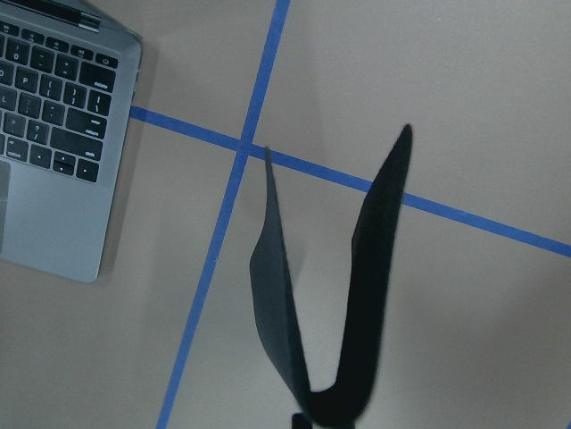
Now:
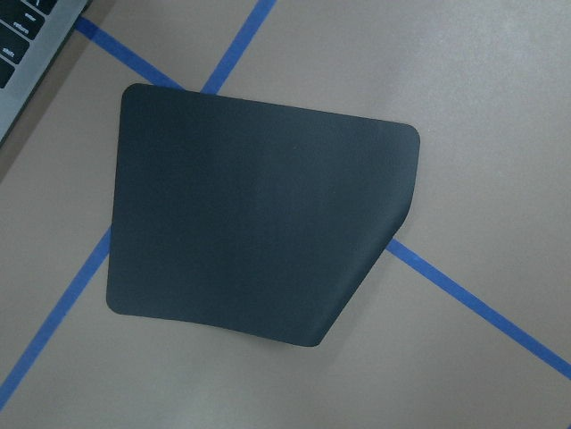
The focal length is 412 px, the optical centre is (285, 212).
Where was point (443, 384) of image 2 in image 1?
[516, 308]
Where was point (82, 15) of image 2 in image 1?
[132, 104]
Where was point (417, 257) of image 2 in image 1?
[465, 213]
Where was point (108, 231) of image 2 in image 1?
[207, 262]
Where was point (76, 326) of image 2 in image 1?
[207, 335]
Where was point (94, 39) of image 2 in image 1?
[146, 120]
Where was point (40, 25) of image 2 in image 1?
[105, 125]
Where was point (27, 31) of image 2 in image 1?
[97, 134]
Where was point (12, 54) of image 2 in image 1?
[93, 155]
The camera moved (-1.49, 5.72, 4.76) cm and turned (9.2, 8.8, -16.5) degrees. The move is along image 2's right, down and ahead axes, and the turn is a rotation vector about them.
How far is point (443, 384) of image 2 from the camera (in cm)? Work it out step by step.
Same point in image 1: (516, 308)
Lens distortion: small
Without the rotation = (516, 308) rotated by (-9.2, -8.8, 16.5) degrees = (406, 425)
Parallax in y = 425 − 384 = 41 px
Pixels from centre = 425 − 212 = 213 px
Depth = (focal length × move down − pixels from centre × move ahead) / parallax = (412 × 5.72 − 213 × 4.76) / 41 = (2356.64 − 1013.88) / 41 = 1342.76 / 41 = 32.8 cm
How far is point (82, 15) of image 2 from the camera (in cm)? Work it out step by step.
Same point in image 1: (132, 104)
Lens distortion: small
Without the rotation = (132, 104) rotated by (-9.2, -8.8, 16.5) degrees = (93, 118)
Parallax in y = 118 − 15 = 103 px
Pixels from centre = 118 − 212 = -94 px
Depth = (focal length × move down − pixels from centre × move ahead) / parallax = (412 × 5.72 − (-94) × 4.76) / 103 = (2356.64 − (-447.44)) / 103 = 2804.08 / 103 = 27.2 cm
